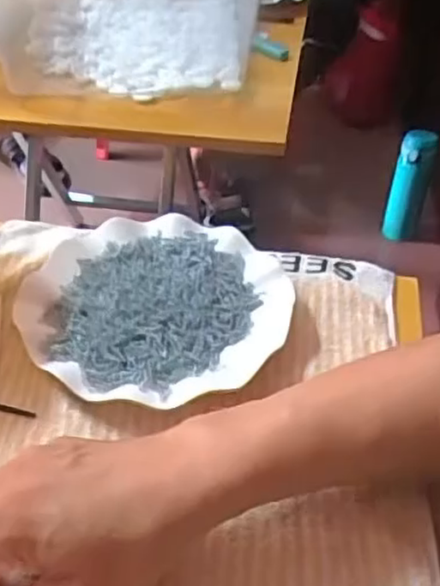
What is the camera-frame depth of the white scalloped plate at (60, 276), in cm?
47.4
